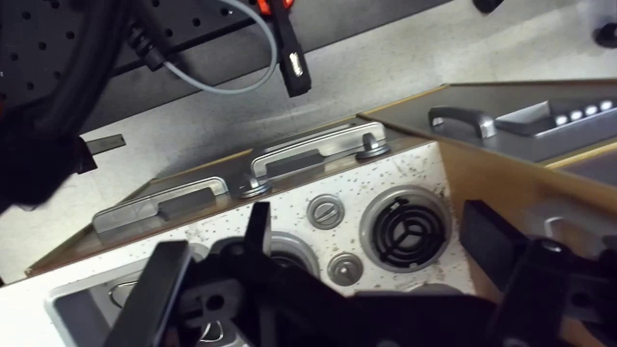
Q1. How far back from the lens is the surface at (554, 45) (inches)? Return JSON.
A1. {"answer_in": 38.7}

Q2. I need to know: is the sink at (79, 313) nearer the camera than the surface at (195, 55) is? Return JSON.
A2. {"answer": false}

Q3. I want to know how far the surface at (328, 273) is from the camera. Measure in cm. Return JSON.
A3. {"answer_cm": 53.2}

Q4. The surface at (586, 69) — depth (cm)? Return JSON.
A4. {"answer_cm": 100.3}

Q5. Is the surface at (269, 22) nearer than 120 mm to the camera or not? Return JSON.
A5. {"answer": false}

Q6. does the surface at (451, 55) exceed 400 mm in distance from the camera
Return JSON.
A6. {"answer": true}

